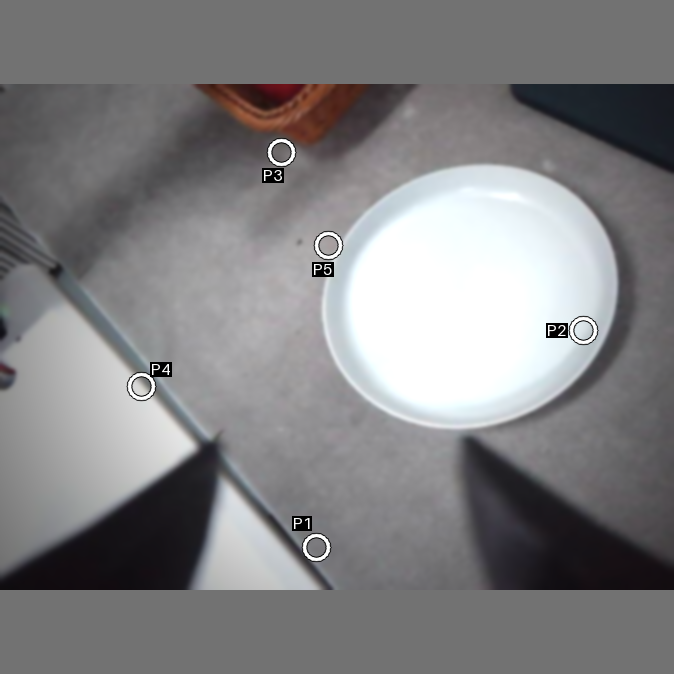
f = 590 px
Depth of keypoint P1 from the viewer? 36.8 cm
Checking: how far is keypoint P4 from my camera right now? 46.6 cm
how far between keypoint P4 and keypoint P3 22.8 cm
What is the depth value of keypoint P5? 45.0 cm
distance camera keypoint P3 50.5 cm
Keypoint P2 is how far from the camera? 35.1 cm
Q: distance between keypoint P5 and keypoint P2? 19.4 cm
